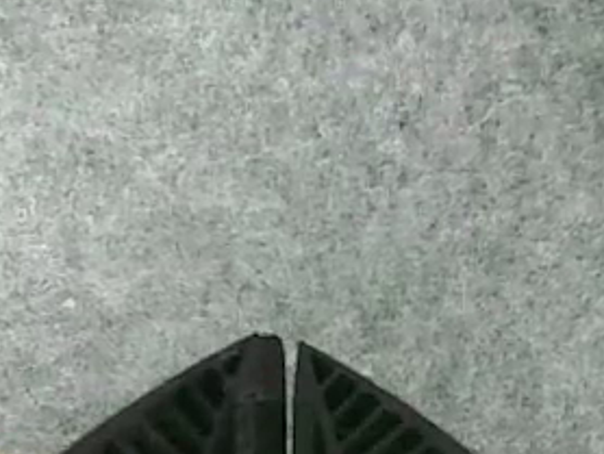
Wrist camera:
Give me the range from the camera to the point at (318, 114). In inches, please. The depth is 9 inches.
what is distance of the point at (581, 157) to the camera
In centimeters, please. Depth: 22 centimeters.
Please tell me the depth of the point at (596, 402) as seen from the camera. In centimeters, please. About 24 centimeters from the camera.
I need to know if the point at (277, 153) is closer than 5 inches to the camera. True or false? false
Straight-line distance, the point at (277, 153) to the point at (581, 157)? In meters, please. Straight line: 0.07 meters.
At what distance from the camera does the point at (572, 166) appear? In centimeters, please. I'd say 22 centimeters.
